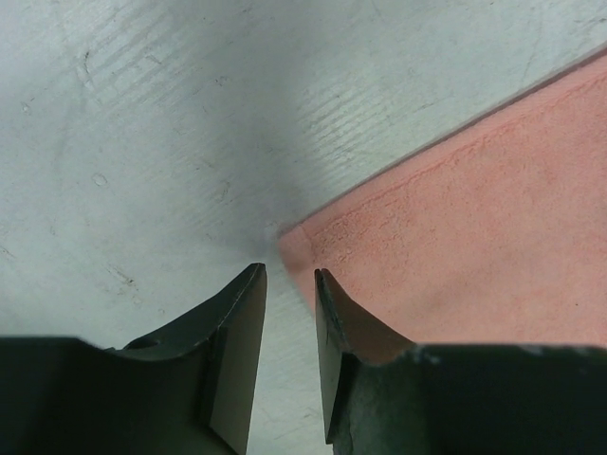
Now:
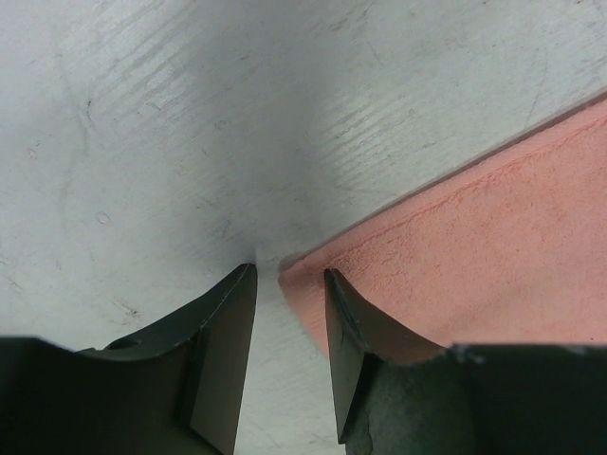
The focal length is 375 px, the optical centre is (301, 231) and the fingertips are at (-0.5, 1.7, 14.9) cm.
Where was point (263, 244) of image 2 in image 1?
[262, 207]
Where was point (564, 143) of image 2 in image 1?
[556, 104]
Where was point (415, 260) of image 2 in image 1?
[412, 223]
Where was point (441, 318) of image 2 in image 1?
[435, 283]
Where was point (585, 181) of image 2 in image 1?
[575, 144]
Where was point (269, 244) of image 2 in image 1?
[268, 207]
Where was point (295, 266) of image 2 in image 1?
[293, 230]
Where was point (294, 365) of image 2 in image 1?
[290, 335]
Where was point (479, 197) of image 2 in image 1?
[474, 159]
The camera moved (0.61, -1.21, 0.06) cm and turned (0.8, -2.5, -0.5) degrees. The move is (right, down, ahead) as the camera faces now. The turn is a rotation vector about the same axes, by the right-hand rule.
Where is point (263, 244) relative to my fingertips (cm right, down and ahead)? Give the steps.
Match in image 1: (262, 207)
Lens distortion: small
Corrected for the turn = (262, 207) rotated by (-0.8, 2.5, 0.5) degrees = (279, 212)
Shift in y = 212 - 244 = -32 px
Pixels from centre = 212 - 231 = -19 px
Depth = (focal length * move down - pixels from centre * move ahead) / shift = (375 * (-1.21) - (-19) * 0.06) / (-32) = (-453.75 - (-1.14)) / (-32) = -452.61 / (-32) = 14.1 cm
Right of the camera = (x - centre x) * depth / focal length = (263 - 301) * 14.1 / 375 = -1.4 cm
Down from the camera = (y - centre y) * depth / focal length = (244 - 231) * 14.1 / 375 = 0.5 cm
From the fingertips = (right, down, depth) - fingertips = (-1.4, 0.5, 14.1) - (-0.5, 1.7, 14.9) = (-0.9, -1.2, -0.8) cm
Between the fingers? maybe
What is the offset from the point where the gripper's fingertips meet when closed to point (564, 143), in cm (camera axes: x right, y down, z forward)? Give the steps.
Match in image 1: (556, 104)
Lens distortion: small
Corrected for the turn = (556, 104) rotated by (-0.8, 2.5, 0.5) degrees = (581, 108)
Shift in y = 108 - 143 = -35 px
Pixels from centre = 108 - 231 = -123 px
Depth = (focal length * move down - pixels from centre * move ahead) / shift = (375 * (-1.21) - (-123) * 0.06) / (-35) = (-453.75 - (-7.38)) / (-35) = -446.37 / (-35) = 12.8 cm
Right of the camera ≈ 9.1 cm
Down from the camera ≈ -3.1 cm
From the fingertips = (right, down, depth) - fingertips = (9.1, -3.1, 12.8) - (-0.5, 1.7, 14.9) = (9.6, -4.8, -2.1) cm
Between the fingers? no
